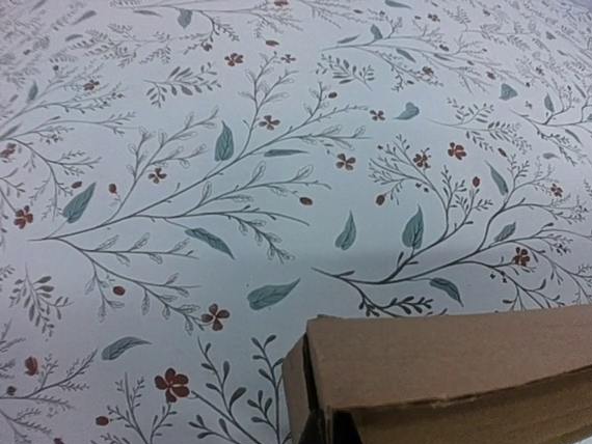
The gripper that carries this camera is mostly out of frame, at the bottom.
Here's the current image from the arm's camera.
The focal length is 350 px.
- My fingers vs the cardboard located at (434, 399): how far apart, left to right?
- 2.3 cm right.
